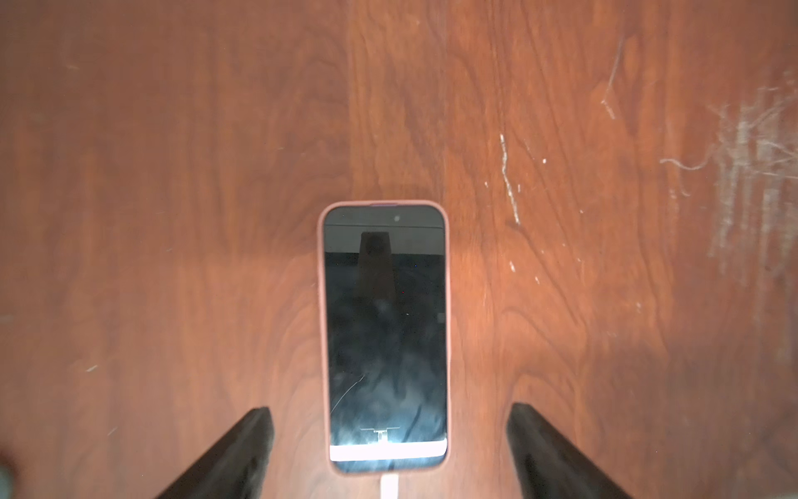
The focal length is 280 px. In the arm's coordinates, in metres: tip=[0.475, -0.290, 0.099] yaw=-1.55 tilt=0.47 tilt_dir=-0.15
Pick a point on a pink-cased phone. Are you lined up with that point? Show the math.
Pink-cased phone: pixel (392, 201)
Where the gripper would land: (383, 345)
Error right in the picture ≈ 0.006 m
Error up in the picture ≈ 0.079 m
Picture right, in the arm's axes = (cos(yaw), sin(yaw)) = (cos(-1.55), sin(-1.55)) = (0.021, -1.000)
Picture up, in the arm's axes = (-sin(yaw), cos(yaw)) = (1.000, 0.021)
Move = error right × picture right + error up × picture up = 0.006 × (0.021, -1.000) + 0.079 × (1.000, 0.021) = (0.079, -0.004) m
New position = tip + move = (0.475, -0.290) + (0.079, -0.004) = (0.554, -0.294) m
Distance to move = √(0.079² + (-0.004)²) = 0.079 m
Lined up (within 0.02 m)? 0.079 ≥ 0.02, so no
